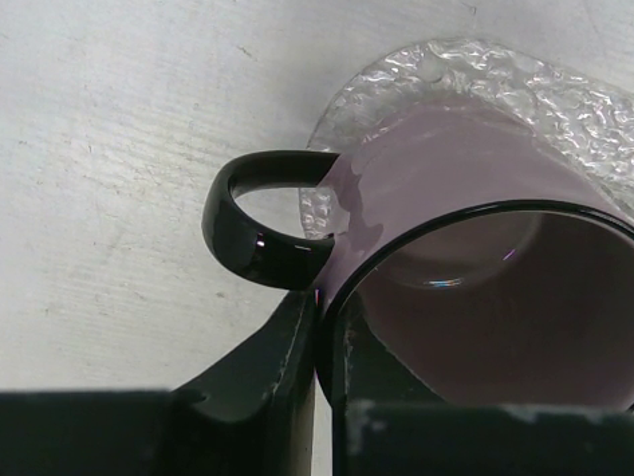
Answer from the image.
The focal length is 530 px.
(1) How far away does the spot at (571, 397) sit from the point where this was shot? Round it. Tell me briefly.
Solution: I'd estimate 0.15 m.
(2) How far away does the spot at (83, 67) sit from the point where this was shot? Round it. Tell me briefly.
Solution: I'd estimate 0.19 m.
(3) How far away does the spot at (503, 279) sit from the point where this was shot? Round it. Tell me briefly.
Solution: I'd estimate 0.19 m.
